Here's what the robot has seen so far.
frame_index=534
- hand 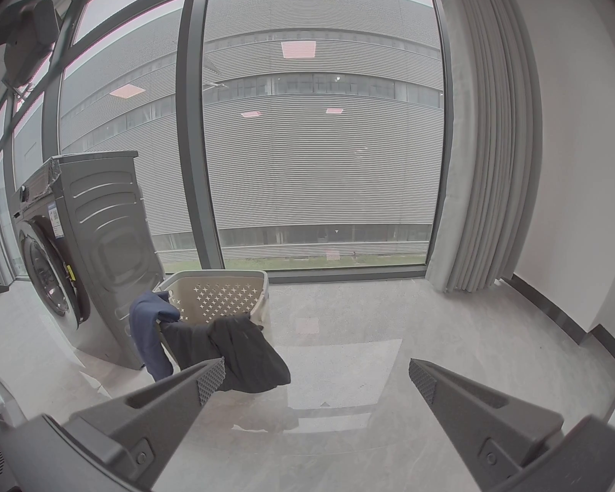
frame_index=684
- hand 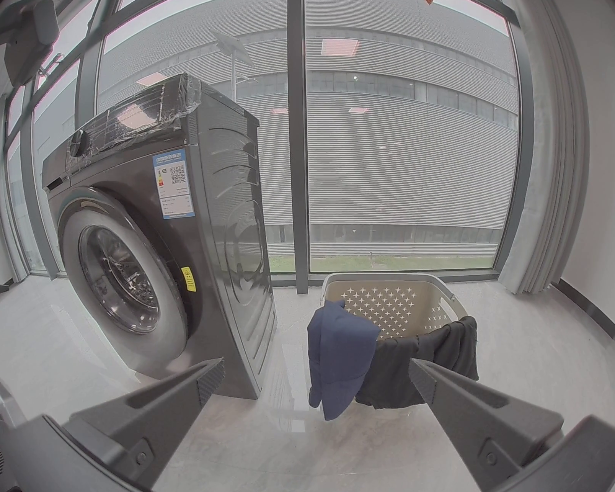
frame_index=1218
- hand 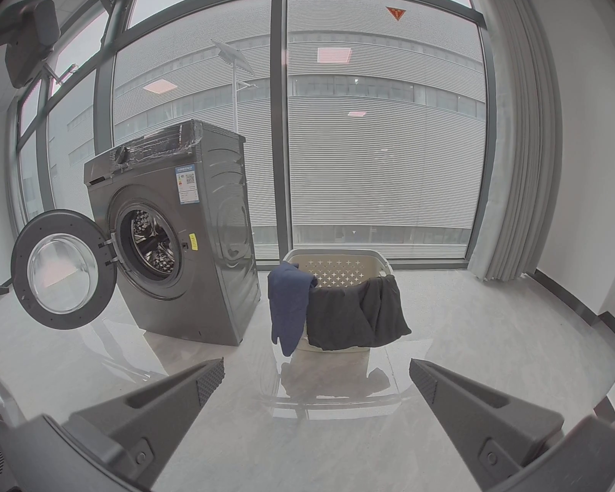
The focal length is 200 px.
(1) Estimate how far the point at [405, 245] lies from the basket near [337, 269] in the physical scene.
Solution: 819 millimetres
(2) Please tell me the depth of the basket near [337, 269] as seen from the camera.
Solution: 846 millimetres
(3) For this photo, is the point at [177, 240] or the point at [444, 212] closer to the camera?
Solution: The point at [177, 240]
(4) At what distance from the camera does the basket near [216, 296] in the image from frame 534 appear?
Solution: 700 millimetres
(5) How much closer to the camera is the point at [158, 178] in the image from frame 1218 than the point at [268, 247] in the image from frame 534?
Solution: 732 millimetres
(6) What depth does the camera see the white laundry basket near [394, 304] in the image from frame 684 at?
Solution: 627 millimetres
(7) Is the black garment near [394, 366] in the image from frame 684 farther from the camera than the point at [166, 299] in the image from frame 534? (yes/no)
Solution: No
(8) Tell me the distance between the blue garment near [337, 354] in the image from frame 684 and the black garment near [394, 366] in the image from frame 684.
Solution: 147 millimetres
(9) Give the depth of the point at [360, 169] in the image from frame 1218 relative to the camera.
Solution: 1224 millimetres
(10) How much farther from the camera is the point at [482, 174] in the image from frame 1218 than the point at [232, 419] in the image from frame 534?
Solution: 685 millimetres
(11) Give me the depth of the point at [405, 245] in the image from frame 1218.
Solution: 1390 millimetres
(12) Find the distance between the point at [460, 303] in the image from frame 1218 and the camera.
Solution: 947 millimetres
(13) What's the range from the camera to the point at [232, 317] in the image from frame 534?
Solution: 428 millimetres
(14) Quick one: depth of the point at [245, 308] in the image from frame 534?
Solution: 711 millimetres
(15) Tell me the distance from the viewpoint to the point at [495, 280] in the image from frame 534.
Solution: 1097 millimetres
